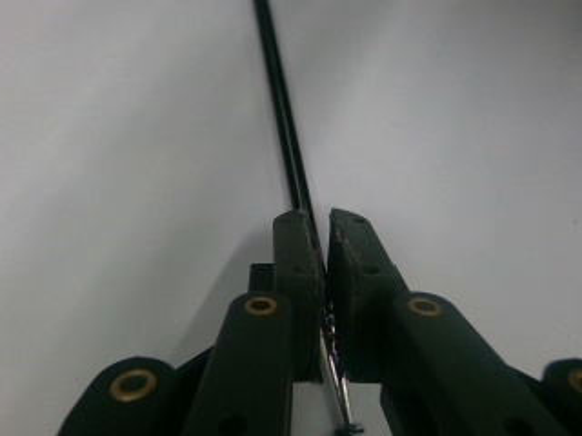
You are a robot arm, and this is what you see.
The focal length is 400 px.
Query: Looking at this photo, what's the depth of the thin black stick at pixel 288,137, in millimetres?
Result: 124
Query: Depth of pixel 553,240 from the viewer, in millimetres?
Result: 118
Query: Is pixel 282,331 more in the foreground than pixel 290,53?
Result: yes
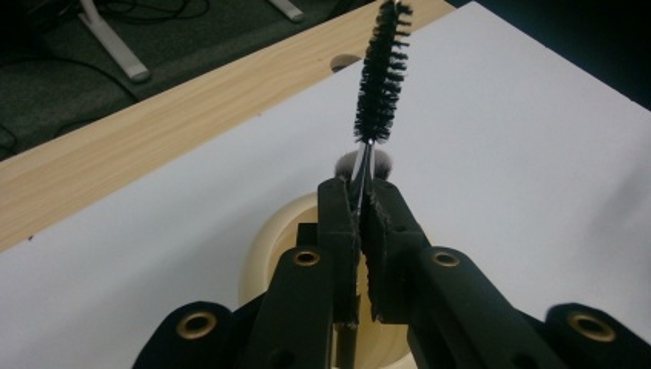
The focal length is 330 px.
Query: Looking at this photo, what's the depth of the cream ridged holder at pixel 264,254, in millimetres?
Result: 153
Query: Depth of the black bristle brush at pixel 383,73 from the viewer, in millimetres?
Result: 92
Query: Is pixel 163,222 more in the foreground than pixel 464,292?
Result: no
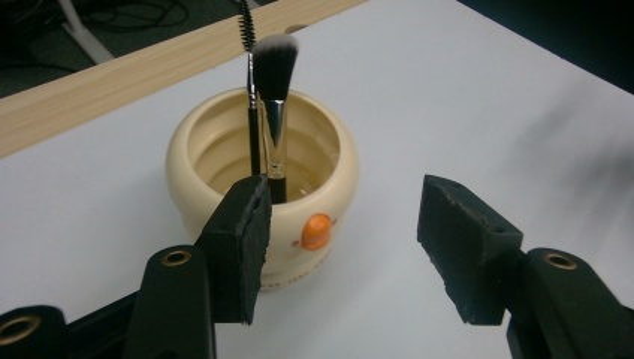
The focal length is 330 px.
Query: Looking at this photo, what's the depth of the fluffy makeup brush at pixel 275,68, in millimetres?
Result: 169
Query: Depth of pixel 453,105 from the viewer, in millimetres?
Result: 362
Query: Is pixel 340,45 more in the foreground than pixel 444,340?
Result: no
